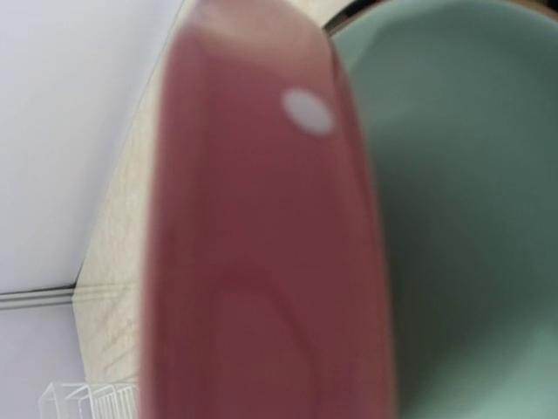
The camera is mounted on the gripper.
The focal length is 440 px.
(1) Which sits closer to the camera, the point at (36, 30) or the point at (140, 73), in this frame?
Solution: point at (36, 30)
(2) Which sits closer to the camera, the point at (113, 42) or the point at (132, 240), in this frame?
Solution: point at (113, 42)
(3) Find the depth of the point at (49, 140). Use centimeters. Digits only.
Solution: 55.7
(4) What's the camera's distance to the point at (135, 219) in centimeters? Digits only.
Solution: 52.3
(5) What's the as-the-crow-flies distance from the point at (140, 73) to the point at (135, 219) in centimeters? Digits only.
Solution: 17.7
